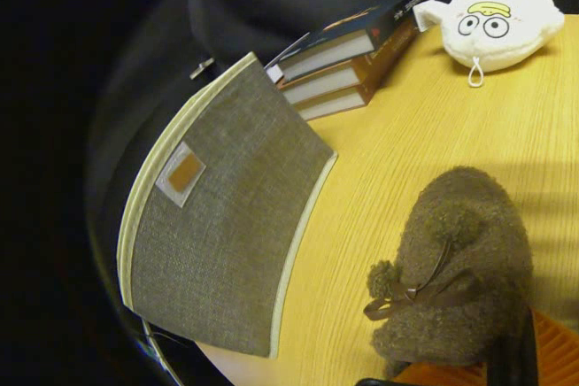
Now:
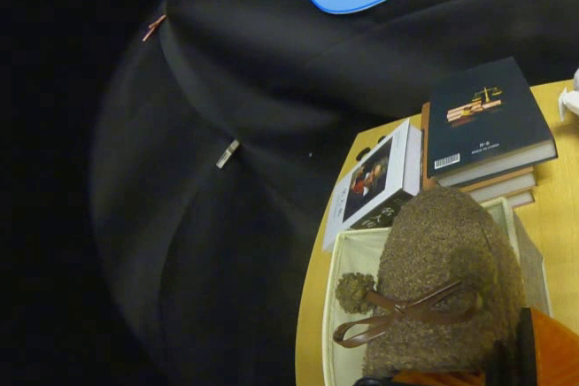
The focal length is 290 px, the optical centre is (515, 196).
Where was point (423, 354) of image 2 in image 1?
on the gripper
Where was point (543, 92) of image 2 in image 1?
hidden
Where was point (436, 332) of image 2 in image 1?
on the gripper
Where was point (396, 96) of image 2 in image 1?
hidden
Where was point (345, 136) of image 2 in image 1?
hidden
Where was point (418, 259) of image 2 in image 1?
moved
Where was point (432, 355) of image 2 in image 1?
on the gripper
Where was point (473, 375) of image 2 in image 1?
on the gripper
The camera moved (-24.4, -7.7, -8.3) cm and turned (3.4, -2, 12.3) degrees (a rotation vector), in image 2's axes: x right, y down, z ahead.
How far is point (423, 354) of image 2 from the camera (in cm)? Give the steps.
In image 1: it moves with the camera, so can't triangulate
Depth by eye ≈ 9.3 cm
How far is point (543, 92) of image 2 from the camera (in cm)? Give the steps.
In image 1: hidden, so can't triangulate
Depth by eye ≈ 60.0 cm
